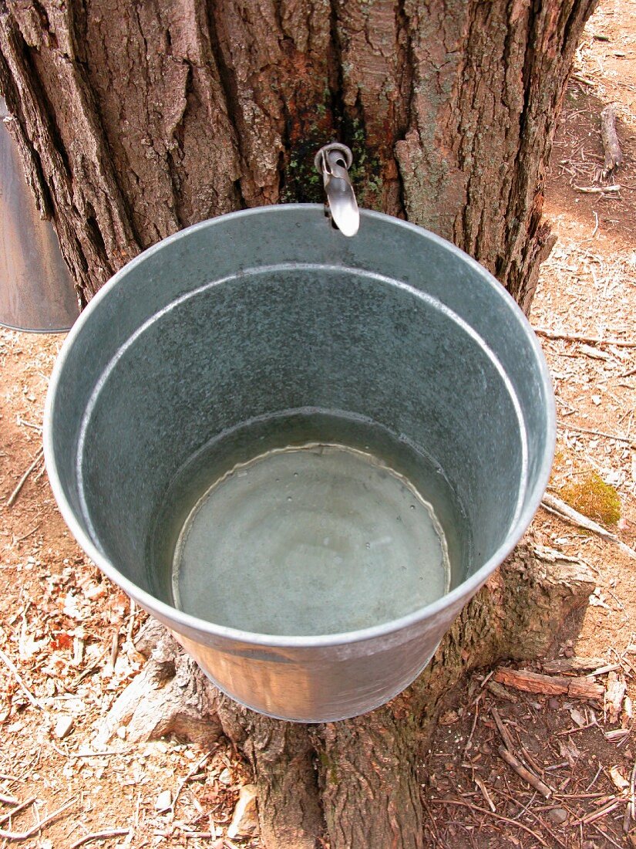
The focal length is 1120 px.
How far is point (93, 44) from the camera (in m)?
0.678
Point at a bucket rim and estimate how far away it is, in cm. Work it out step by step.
Location: (339, 637)
Edges: (51, 475), (556, 441)
Size in pixels = √((556 - 51)² + (475 - 441)²) = 506 px
True size ≈ 26.5 cm
Distance from the camera = focal length · true size / size in pixels = 1120 · 26.5 / 506 = 58.7 cm
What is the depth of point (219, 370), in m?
0.837
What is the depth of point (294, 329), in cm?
83.2
